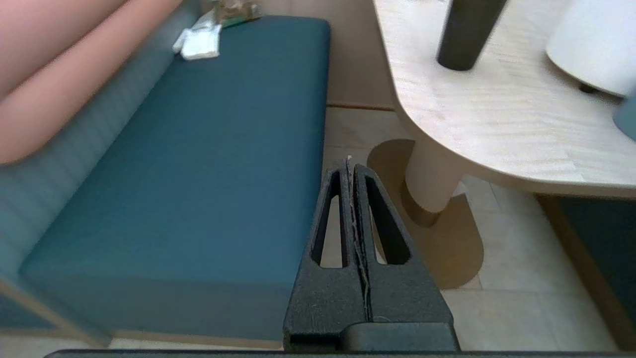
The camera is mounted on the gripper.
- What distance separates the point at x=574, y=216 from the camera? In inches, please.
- 45.8 in
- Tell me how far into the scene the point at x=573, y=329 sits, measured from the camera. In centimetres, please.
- 100.3 cm
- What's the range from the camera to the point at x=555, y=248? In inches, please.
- 47.2 in
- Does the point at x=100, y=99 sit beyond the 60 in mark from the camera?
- No
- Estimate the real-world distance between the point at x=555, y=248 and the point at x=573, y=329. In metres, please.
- 0.301 m
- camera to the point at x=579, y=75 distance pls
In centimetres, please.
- 47.3 cm
